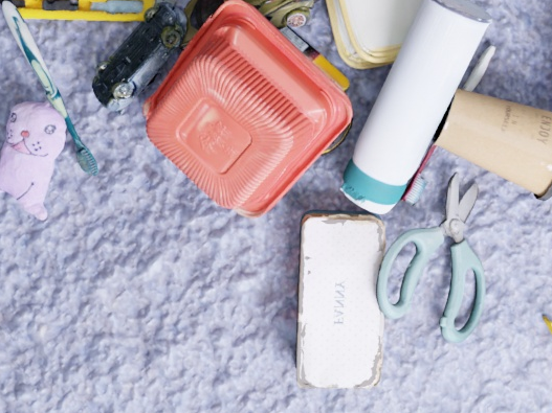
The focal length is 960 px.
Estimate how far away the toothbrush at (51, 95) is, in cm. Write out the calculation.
Opposite edges: (4, 0), (94, 175)
Physical span across the line of sight ≈ 19.2 cm
Span in pixels = √((94 - 4)² + (175 - 0)²) = 197 px
Distance from the camera = focal length × physical span / span in pixels = 960 × 19.2 / 197 = 93.6 cm
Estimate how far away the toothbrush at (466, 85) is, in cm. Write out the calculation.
Opposite edges: (492, 43), (408, 203)
Physical span across the line of sight ≈ 18.6 cm
Span in pixels = √((492 - 408)² + (203 - 43)²) = 181 px
Distance from the camera = focal length × physical span / span in pixels = 960 × 18.6 / 181 = 98.7 cm
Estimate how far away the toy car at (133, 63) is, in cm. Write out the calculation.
Opposite edges: (182, 11), (99, 102)
Physical span across the line of sight ≈ 12.0 cm
Span in pixels = √((182 - 99)² + (102 - 11)²) = 123 px
Distance from the camera = focal length × physical span / span in pixels = 960 × 12.0 / 123 = 93.7 cm
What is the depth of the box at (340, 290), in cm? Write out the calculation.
Opposite edges: (344, 213), (339, 388)
Physical span across the line of sight ≈ 17.3 cm
Span in pixels = √((344 - 339)² + (388 - 213)²) = 175 px
Distance from the camera = focal length × physical span / span in pixels = 960 × 17.3 / 175 = 94.9 cm
